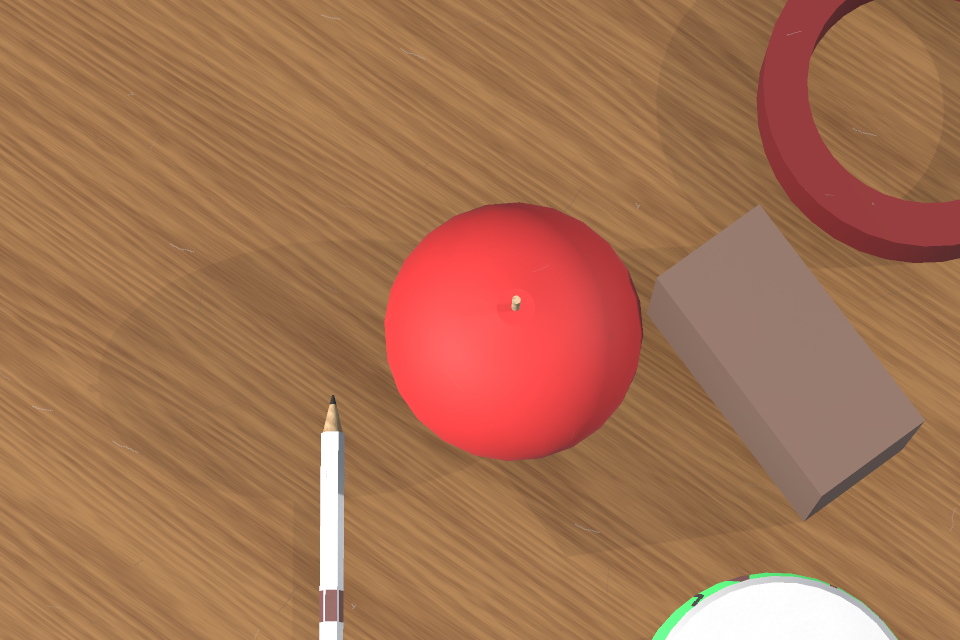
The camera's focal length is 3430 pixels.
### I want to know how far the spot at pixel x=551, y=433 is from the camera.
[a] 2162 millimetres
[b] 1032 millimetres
[b]

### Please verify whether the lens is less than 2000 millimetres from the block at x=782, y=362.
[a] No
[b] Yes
[b]

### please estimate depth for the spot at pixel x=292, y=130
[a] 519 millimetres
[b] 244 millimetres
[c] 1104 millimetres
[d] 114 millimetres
[c]

